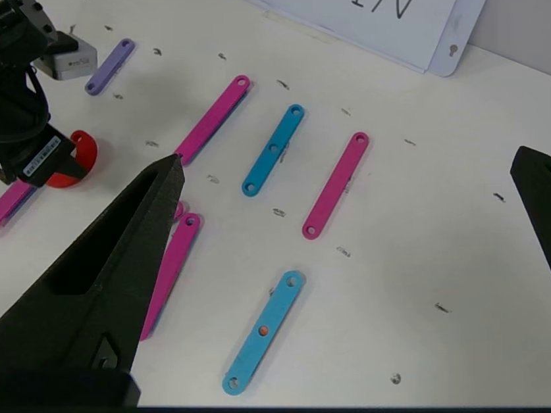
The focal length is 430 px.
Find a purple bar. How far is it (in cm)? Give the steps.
Position in the image: (110, 66)
Endpoints: (89, 94), (131, 39)
Size in pixels = sqrt((131 - 89)^2 + (94 - 39)^2) = 69 px
True size: about 8.8 cm
Distance = focal length * true size / size in pixels = 430 * 8.8 / 69 = 54.8 cm
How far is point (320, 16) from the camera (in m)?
0.520
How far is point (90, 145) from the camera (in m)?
0.477
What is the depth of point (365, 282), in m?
0.407
